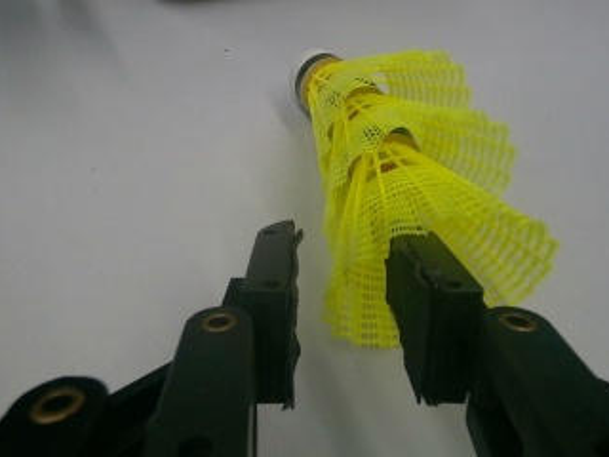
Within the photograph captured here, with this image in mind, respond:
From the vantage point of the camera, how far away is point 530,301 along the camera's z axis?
14.8cm

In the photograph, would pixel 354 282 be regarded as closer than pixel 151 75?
Yes

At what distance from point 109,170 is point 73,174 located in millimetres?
14

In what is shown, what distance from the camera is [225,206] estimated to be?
164mm

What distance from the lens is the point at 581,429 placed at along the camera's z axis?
0.049 meters

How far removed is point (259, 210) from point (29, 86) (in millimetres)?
131

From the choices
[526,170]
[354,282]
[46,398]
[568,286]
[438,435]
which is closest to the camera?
[46,398]

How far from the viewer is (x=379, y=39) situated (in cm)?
24.0

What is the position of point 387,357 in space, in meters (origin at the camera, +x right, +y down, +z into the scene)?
(0.027, 0.042, 0.134)

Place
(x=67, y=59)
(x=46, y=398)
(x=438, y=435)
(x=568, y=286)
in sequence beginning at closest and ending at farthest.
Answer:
(x=46, y=398)
(x=438, y=435)
(x=568, y=286)
(x=67, y=59)

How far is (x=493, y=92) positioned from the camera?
219 millimetres

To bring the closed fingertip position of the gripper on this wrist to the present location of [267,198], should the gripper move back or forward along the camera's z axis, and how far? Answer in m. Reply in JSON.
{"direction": "forward", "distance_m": 0.056}

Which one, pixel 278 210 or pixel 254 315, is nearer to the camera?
pixel 254 315

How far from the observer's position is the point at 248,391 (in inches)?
2.20

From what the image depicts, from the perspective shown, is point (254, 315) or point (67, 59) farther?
point (67, 59)

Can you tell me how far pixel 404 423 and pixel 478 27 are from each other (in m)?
0.240

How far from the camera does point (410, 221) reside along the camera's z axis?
95 mm

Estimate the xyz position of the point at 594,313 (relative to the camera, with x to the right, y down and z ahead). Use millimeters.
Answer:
(105, 31, 148)

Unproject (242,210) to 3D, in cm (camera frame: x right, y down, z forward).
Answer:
(-2.4, -0.7, 16.4)

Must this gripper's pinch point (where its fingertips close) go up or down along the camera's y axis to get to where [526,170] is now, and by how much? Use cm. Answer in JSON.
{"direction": "up", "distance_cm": 3.5}

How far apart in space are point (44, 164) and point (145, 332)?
89mm

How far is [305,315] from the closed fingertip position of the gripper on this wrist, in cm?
3.7

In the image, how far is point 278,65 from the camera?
21.9 centimetres

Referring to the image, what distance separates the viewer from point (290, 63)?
0.723 feet

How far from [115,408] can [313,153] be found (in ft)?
0.459

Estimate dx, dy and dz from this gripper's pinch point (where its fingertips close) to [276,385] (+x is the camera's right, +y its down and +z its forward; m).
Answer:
(-0.015, 0.021, -0.036)

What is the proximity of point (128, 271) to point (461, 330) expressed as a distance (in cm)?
11.6
